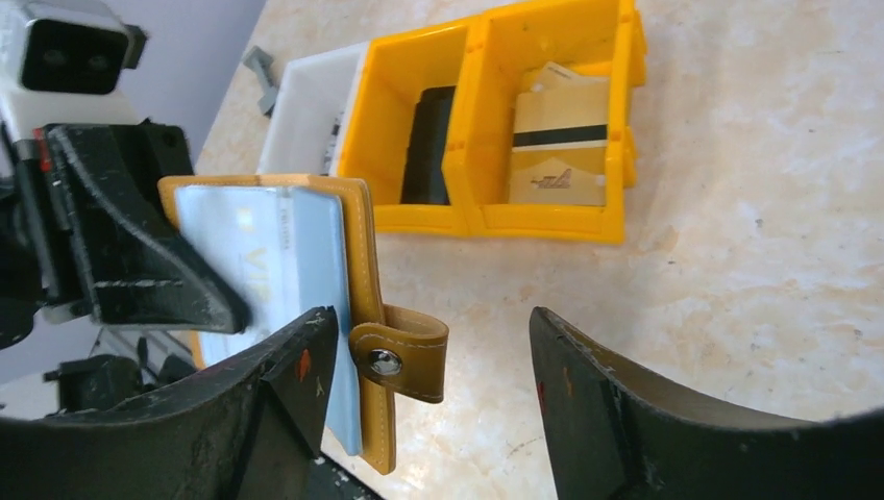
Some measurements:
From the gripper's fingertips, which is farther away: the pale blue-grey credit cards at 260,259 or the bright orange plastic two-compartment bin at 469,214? The bright orange plastic two-compartment bin
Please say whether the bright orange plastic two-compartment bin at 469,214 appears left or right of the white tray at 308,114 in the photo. Right
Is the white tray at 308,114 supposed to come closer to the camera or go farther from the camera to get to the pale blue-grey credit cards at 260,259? Closer
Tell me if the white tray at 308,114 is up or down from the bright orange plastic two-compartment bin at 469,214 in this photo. Up
